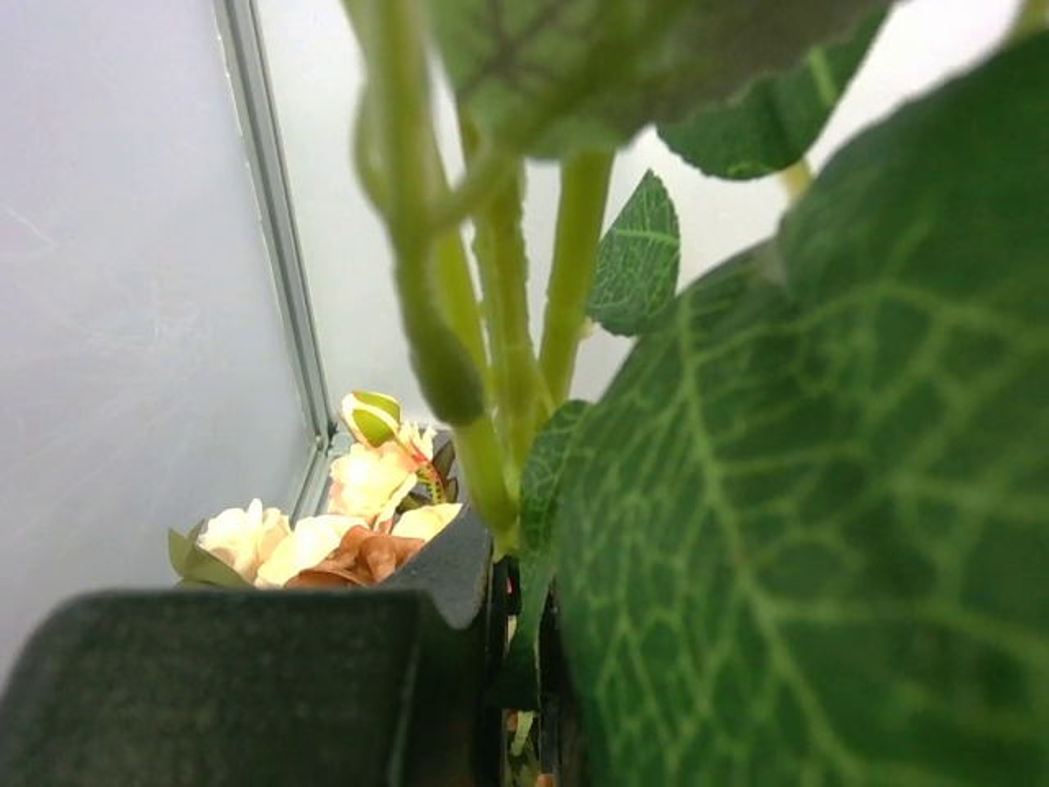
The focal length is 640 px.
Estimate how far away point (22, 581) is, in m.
0.407
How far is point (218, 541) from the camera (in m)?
0.242
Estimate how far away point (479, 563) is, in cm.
8.8
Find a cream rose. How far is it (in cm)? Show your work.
Pixel: (241, 536)
Edges: (223, 561), (262, 509)
Size in pixels = √((262 − 223)² + (561 − 509)²) = 65 px
Real size ≈ 2.5 cm
Depth = focal length × real size / size in pixels = 640 × 2.5 / 65 = 24.6 cm
